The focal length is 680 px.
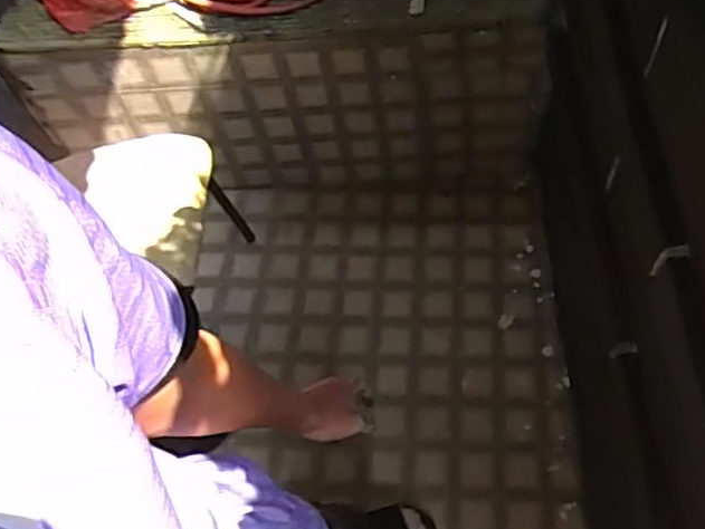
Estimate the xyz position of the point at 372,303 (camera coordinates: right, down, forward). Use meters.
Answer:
(0.055, 0.097, 1.744)

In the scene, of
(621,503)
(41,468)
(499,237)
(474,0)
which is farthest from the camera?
(499,237)

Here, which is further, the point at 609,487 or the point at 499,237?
the point at 499,237

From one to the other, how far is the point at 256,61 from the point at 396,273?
62.1 cm

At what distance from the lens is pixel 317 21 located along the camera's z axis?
1532mm

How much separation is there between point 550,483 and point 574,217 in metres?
1.078

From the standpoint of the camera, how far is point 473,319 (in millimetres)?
1705

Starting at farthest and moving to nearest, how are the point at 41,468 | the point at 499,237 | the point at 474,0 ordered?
the point at 499,237 > the point at 474,0 > the point at 41,468

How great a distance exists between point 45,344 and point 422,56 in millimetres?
1437

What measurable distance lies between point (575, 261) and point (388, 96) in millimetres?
1082

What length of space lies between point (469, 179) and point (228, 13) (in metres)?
0.794

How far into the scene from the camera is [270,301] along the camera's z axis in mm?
1785

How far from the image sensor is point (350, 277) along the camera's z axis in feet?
5.868

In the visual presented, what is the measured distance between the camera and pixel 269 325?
1758 millimetres

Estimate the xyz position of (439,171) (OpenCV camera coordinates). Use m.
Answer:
(0.242, -0.258, 1.855)

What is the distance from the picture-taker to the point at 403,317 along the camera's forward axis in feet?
5.665

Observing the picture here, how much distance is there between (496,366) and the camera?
165.0 cm

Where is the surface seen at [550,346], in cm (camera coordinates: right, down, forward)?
(49.3, 20.4, 165.5)

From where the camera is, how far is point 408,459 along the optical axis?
1.560 m

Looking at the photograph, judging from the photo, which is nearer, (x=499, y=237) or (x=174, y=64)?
(x=174, y=64)

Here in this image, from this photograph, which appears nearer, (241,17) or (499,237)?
(241,17)

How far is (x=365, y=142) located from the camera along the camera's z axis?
177.5 cm

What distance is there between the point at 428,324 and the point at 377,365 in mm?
167
